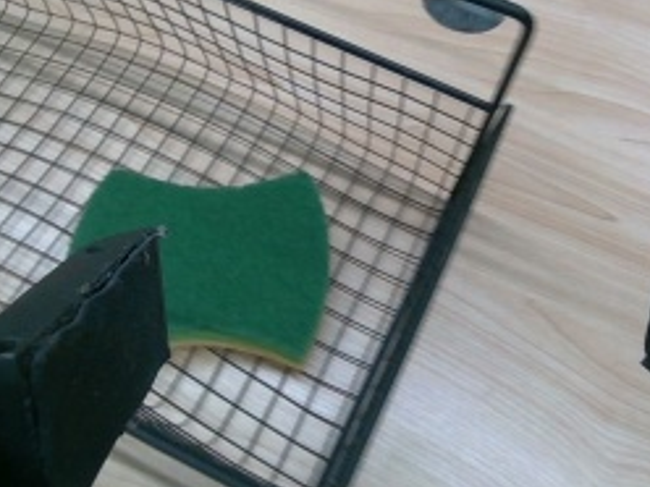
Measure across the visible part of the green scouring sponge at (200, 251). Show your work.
Physical size ≈ 6.2 cm
Edge pixels: (200, 187), (200, 344)
Size in the image = 344 - 187 = 157 px
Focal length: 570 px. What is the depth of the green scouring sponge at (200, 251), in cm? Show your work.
Depth = focal length × physical size / size in the image = 570 × 6.2 / 157 = 22.5 cm
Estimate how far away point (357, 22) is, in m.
0.311
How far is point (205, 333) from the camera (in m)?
0.207
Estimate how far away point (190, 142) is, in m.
0.270
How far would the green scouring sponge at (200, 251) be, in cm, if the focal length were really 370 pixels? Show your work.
Depth = focal length × physical size / size in the image = 370 × 6.2 / 157 = 14.6 cm
